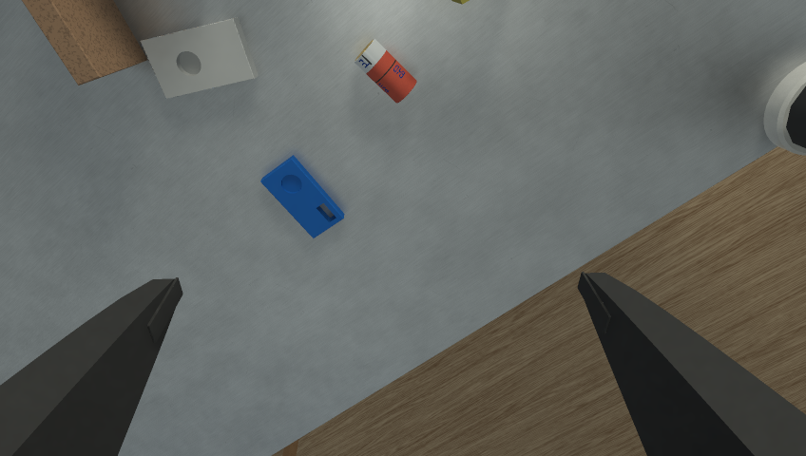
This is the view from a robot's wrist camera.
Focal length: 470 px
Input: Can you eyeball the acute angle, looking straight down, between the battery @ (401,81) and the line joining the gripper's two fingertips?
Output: 43 deg
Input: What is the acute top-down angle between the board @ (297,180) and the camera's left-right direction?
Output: 55 deg
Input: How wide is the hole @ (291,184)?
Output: 0.020 meters
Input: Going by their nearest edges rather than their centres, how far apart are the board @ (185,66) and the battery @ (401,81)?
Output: 0.086 meters
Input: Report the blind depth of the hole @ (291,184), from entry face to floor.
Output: 0.003 meters
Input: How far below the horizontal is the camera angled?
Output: 62 deg
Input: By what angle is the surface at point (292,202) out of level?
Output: 0 deg
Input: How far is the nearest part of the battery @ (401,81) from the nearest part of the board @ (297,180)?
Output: 0.105 meters
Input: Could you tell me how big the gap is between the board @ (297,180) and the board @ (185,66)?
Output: 0.077 meters
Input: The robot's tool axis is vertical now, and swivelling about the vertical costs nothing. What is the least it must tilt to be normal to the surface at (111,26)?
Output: 90 deg
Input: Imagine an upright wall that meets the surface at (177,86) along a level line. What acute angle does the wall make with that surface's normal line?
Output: 0 deg
